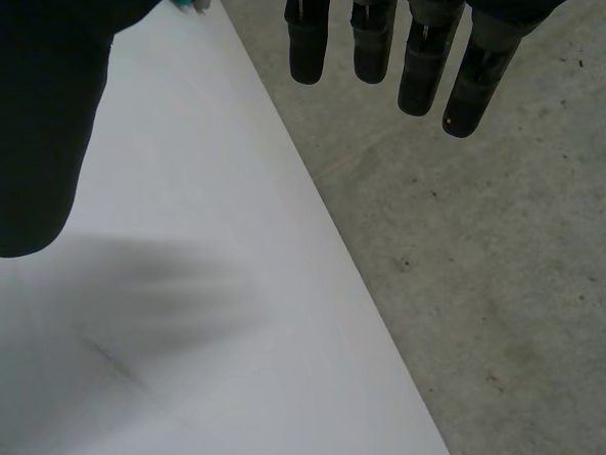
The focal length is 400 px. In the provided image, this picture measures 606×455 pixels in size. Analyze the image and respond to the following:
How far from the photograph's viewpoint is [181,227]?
0.32 metres

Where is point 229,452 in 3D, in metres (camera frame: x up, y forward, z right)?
(-0.138, 0.244, -0.045)

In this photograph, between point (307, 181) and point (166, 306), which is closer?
point (166, 306)

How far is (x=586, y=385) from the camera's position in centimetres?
53.9

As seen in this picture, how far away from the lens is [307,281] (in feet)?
1.55

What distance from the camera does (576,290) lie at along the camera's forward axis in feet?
1.81

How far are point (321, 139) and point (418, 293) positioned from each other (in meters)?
0.32

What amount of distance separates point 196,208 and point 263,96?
0.45 m

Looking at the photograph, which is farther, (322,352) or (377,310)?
(377,310)

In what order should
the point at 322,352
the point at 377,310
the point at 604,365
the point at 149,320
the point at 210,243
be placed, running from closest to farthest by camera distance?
1. the point at 149,320
2. the point at 210,243
3. the point at 322,352
4. the point at 604,365
5. the point at 377,310

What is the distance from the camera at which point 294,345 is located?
0.37 m

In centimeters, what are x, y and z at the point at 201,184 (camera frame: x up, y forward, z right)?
(4.1, 38.0, -9.6)

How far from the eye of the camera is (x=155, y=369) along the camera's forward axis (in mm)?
230

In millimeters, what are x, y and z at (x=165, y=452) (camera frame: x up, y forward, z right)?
(-118, 208, -72)

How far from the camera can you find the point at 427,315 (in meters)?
0.63

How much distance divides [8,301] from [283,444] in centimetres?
20.4

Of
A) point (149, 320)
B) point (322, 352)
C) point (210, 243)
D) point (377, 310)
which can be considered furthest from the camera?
point (377, 310)

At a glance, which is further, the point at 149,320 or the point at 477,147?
the point at 477,147

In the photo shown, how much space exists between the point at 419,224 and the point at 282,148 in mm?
255

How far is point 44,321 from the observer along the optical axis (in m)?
0.19

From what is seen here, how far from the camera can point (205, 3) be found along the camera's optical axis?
2.258 ft

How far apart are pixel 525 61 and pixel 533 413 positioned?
504mm

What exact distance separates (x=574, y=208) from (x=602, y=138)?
0.10 meters
